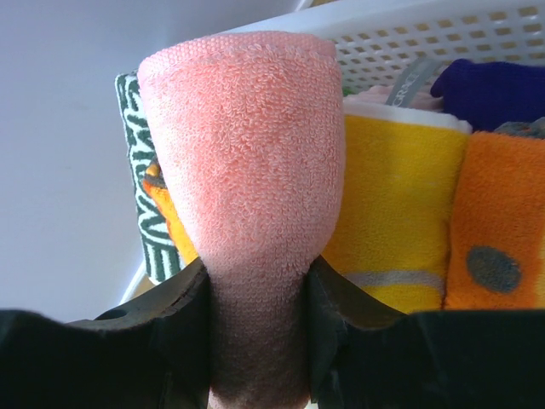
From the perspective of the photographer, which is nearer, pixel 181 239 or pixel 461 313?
pixel 461 313

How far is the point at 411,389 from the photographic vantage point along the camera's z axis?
3.7 centimetres

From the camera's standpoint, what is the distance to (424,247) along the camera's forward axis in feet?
0.471

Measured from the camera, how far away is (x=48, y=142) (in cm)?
33.4

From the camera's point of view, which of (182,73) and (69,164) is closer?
(182,73)

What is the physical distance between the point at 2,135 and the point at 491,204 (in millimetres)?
380

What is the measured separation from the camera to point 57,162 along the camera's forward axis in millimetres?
361

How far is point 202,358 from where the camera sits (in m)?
0.097

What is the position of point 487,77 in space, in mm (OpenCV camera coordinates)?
(101, -61, 157)

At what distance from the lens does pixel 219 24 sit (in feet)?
1.035

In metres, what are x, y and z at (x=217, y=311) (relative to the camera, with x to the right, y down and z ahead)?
(-0.018, 0.033, 0.108)

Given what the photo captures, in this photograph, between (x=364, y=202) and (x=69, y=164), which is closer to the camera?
(x=364, y=202)

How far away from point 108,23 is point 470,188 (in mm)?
284

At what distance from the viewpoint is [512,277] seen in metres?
0.121

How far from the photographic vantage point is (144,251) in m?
0.298

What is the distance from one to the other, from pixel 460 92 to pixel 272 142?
0.121m
